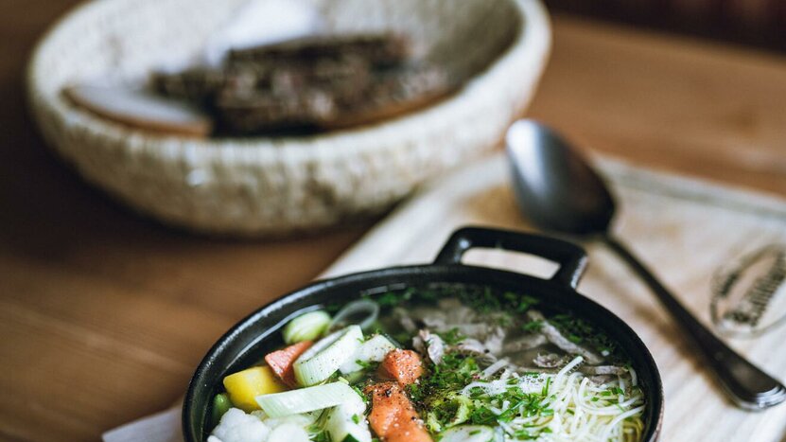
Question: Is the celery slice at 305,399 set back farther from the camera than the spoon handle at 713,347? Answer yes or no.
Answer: no

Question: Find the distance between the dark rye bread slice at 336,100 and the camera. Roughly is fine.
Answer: About 623 mm.

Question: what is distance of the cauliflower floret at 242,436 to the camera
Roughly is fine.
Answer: 389 mm, roughly.

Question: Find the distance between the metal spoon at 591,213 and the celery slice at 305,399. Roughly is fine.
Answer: About 211 mm, straight-line.

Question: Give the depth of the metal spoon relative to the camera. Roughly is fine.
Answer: I'd estimate 569 mm.

